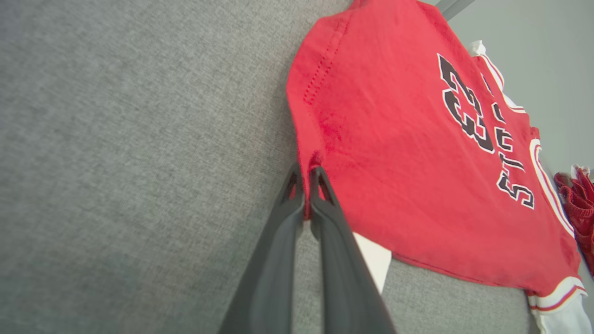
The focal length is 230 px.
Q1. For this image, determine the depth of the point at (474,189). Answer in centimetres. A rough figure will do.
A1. 17 centimetres.

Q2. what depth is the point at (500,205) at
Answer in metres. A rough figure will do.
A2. 0.19 metres.

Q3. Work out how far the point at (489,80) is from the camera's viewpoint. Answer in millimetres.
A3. 304 millimetres.

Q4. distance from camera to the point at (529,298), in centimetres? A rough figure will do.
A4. 18 centimetres.

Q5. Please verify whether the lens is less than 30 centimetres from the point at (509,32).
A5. Nope.

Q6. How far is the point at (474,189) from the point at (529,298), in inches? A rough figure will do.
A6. 5 inches.

